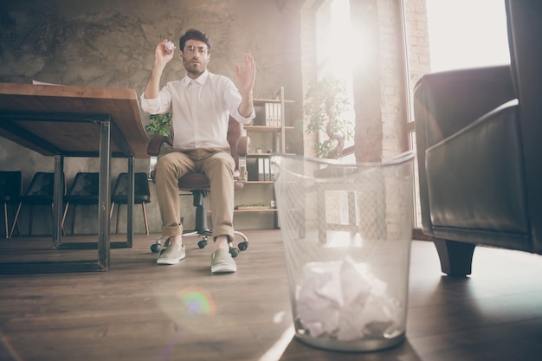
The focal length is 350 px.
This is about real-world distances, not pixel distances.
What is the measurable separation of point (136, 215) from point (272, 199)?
72.5 inches

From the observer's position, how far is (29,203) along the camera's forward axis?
3986mm

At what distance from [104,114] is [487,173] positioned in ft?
4.98

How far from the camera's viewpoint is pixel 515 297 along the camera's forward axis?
100 cm

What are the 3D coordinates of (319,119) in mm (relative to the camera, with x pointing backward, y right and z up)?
(-3797, 516, 650)

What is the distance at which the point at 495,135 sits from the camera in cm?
84

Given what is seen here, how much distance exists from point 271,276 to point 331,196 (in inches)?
27.2

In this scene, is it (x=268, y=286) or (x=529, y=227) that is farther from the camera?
(x=268, y=286)

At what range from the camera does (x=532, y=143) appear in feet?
2.45

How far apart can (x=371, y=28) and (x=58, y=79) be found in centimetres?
403

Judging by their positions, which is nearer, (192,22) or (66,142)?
(66,142)

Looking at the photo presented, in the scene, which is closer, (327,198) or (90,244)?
(327,198)

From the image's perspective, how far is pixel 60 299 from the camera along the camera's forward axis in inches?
42.6

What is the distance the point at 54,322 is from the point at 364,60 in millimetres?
3149

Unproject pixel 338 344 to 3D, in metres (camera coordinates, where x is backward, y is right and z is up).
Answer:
(-0.62, 0.12, -0.29)

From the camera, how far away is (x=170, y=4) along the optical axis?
507 centimetres

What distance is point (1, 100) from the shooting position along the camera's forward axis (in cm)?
140

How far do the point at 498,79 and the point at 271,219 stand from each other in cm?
398

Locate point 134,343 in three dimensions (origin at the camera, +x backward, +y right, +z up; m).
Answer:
(-0.70, -0.27, -0.32)

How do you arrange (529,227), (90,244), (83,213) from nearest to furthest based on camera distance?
1. (529,227)
2. (90,244)
3. (83,213)

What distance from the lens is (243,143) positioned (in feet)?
7.18

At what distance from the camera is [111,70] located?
4.82m

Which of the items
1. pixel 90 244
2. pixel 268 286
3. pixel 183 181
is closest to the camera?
pixel 268 286
